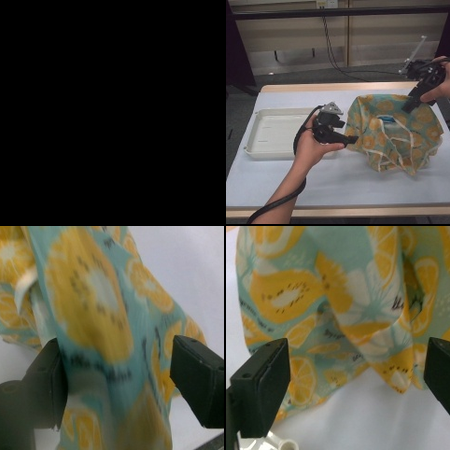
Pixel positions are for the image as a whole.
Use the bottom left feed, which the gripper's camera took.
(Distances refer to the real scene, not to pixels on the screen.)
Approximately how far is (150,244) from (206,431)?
1.045 feet

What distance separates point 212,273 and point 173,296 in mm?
73

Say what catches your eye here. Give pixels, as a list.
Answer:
- cloth (102, 319)

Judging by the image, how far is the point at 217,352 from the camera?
33.6 centimetres

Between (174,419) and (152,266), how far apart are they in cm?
25.0

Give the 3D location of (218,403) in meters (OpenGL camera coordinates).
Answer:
(0.037, -0.023, -0.072)

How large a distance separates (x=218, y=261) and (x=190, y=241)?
0.055 metres

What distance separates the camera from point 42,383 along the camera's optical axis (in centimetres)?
6.7

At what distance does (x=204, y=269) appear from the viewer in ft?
1.089

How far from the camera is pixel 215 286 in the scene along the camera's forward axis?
0.333 meters

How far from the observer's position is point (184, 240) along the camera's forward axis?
0.329 m

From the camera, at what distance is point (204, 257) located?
33.1 centimetres

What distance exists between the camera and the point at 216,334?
335 millimetres

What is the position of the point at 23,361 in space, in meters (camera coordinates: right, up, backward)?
(-0.141, -0.038, -0.318)

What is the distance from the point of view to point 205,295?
0.333m
